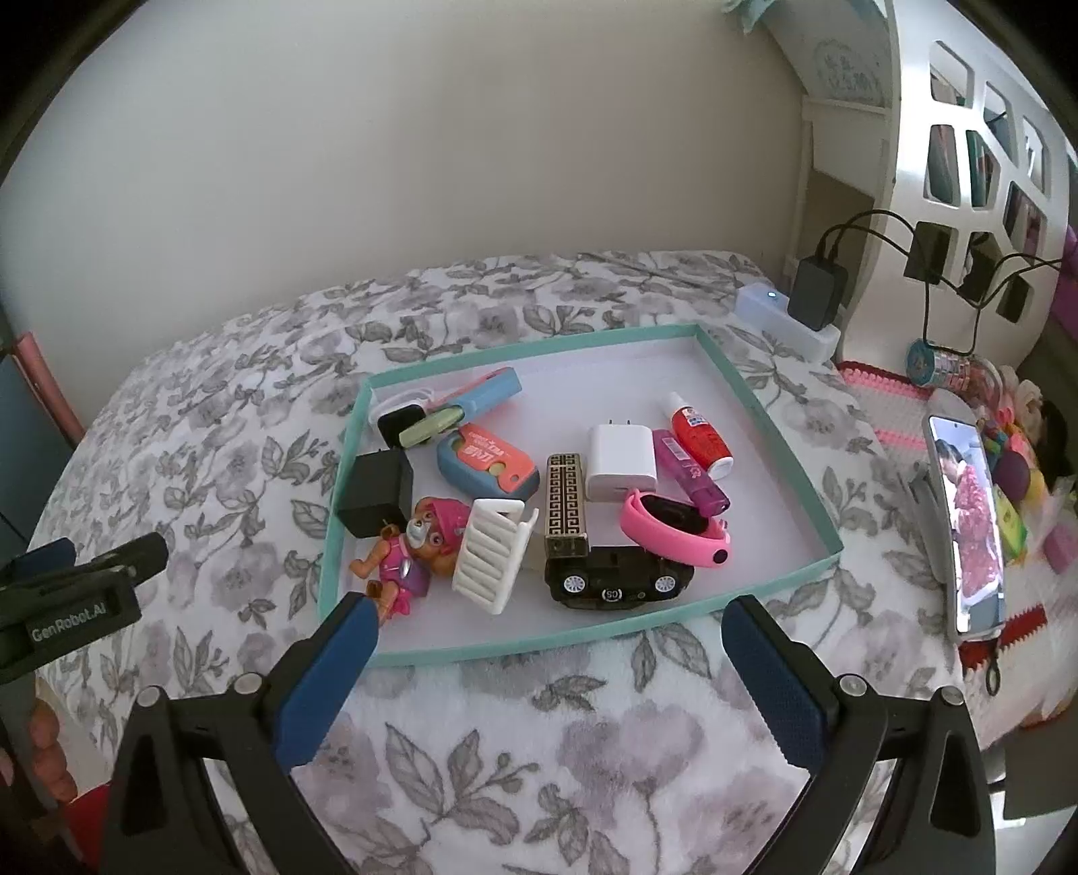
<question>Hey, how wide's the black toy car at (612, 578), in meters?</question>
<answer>0.032 m</answer>
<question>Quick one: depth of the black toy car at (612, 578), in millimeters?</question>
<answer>194 mm</answer>
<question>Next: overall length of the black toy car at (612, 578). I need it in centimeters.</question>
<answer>7.2 cm</answer>
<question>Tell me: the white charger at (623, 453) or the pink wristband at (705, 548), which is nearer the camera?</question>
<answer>the pink wristband</answer>
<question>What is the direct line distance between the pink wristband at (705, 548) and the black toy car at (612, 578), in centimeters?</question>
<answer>4.9 cm</answer>
